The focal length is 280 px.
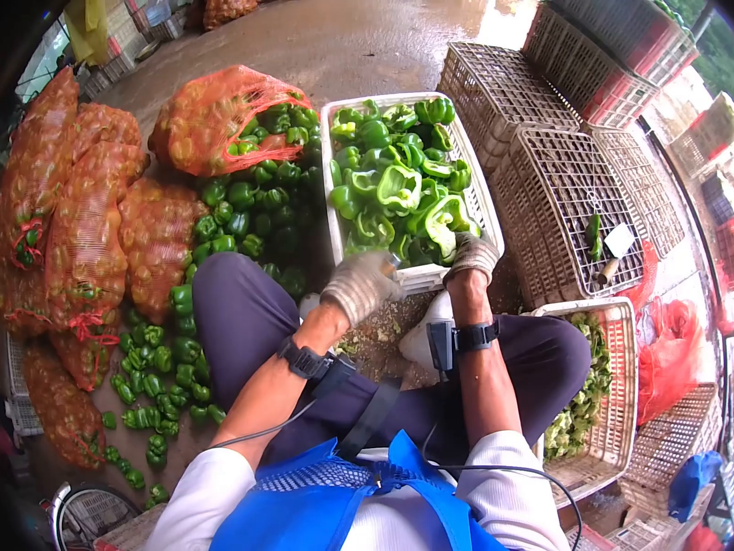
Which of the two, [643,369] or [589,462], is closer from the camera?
[589,462]

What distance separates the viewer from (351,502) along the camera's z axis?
16.1 centimetres

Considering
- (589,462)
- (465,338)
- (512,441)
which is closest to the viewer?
(512,441)

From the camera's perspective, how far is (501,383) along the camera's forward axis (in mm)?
322

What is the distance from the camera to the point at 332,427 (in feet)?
1.228

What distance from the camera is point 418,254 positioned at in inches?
23.32

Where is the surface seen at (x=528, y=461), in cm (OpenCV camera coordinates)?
(18.8, 22.1, 23.9)

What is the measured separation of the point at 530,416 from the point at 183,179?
1.111m

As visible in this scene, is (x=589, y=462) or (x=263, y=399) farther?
(x=589, y=462)

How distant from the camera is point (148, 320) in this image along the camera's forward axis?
2.307ft

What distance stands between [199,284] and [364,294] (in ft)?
0.738

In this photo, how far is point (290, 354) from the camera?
0.322 m

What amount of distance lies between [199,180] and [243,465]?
2.683ft

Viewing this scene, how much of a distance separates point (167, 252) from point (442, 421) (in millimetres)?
833

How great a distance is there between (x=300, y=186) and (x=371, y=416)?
660 mm

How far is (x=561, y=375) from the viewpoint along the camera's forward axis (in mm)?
289

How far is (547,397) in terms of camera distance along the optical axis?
0.966 feet

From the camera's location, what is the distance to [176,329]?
27.45 inches

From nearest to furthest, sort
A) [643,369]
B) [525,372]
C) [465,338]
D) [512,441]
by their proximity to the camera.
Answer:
[512,441] < [525,372] < [465,338] < [643,369]

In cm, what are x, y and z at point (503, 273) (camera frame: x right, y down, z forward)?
(42.7, -0.7, 81.5)

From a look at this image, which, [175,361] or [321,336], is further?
[175,361]

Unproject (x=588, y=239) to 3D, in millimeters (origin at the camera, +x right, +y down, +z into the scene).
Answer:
(539, -94, 530)

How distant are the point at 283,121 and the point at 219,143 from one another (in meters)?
0.267
